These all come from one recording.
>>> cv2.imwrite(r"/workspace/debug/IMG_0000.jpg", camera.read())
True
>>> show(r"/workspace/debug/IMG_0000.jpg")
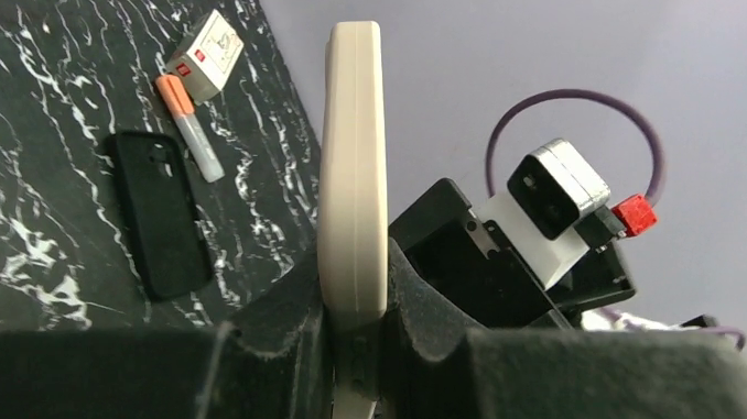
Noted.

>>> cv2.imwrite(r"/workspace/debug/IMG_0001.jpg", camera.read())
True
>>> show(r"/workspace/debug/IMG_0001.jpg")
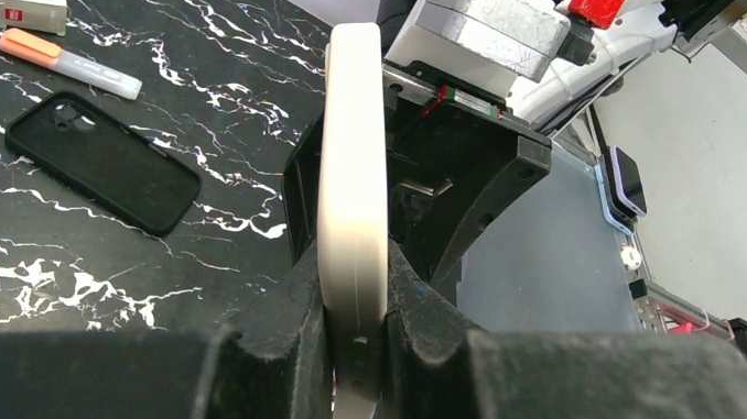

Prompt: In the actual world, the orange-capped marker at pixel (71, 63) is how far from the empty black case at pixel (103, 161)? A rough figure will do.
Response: 4 inches

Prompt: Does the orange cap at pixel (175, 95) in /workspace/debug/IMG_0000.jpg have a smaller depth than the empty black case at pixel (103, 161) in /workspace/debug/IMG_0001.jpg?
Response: no

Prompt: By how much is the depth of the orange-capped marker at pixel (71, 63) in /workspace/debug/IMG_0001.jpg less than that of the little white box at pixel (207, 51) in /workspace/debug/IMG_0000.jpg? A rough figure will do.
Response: 3 inches

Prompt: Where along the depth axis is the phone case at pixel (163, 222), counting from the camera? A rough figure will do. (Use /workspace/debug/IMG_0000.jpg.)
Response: 17 inches

